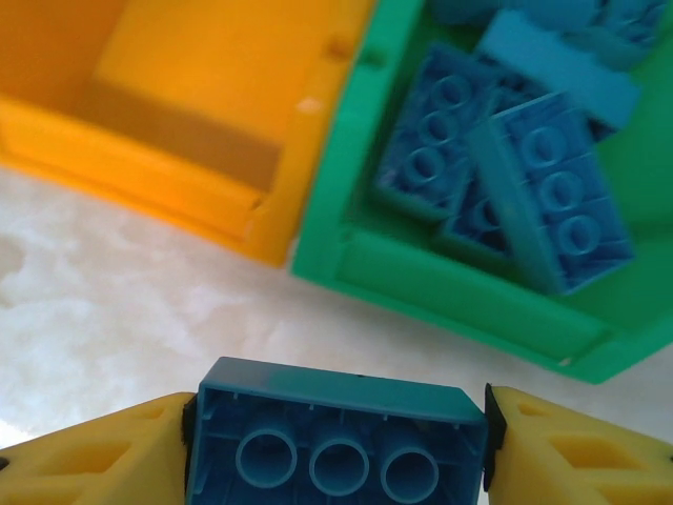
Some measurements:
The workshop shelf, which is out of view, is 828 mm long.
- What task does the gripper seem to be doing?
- It seems to be sorting toy bricks into bins.
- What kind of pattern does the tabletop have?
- It has a pale, mottled, marble-like pattern.
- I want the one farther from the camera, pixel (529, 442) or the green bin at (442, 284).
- the green bin at (442, 284)
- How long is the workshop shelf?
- 828 mm.
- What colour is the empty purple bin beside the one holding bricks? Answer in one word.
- Orange.
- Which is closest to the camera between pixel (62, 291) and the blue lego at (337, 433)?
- the blue lego at (337, 433)
